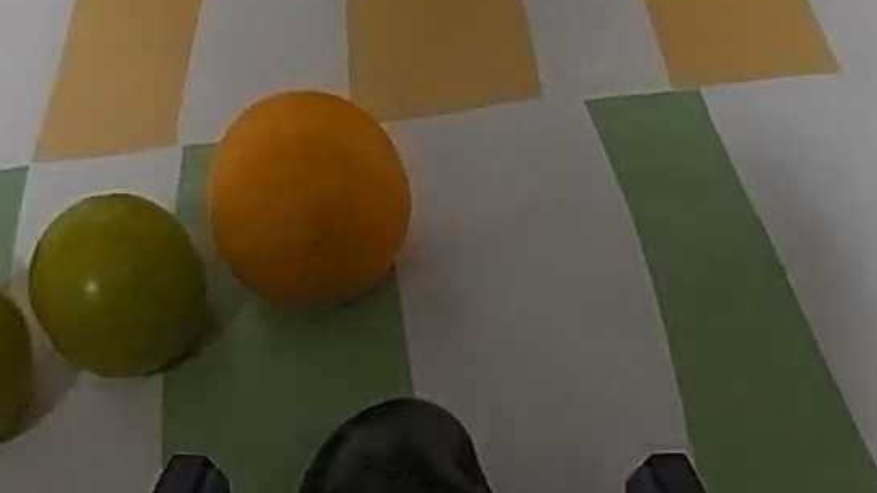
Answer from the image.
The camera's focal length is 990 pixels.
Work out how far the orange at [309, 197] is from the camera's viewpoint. 14.7 centimetres
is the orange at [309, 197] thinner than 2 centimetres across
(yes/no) no
